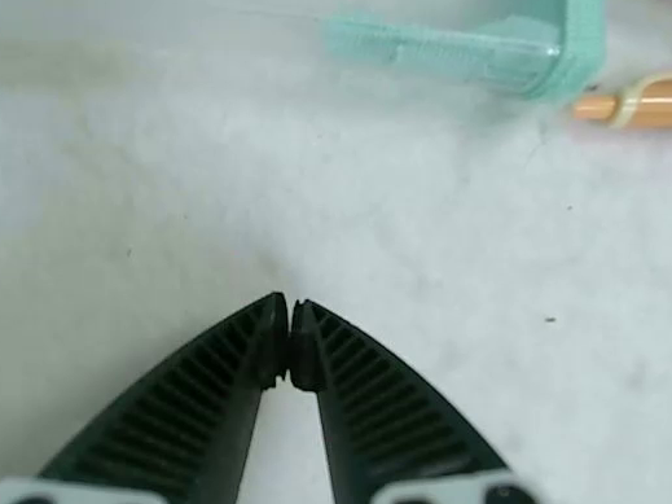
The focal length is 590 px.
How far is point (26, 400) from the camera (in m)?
0.174
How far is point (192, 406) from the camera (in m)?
0.103
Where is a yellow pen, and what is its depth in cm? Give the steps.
Location: (662, 97)
Edge pixels: (648, 75), (648, 128)
Size in pixels = 128 - 75 = 53 px
Physical size ≈ 1.6 cm
Distance from the camera = focal length × physical size / size in pixels = 590 × 1.6 / 53 = 17.8 cm
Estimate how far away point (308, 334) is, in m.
0.124
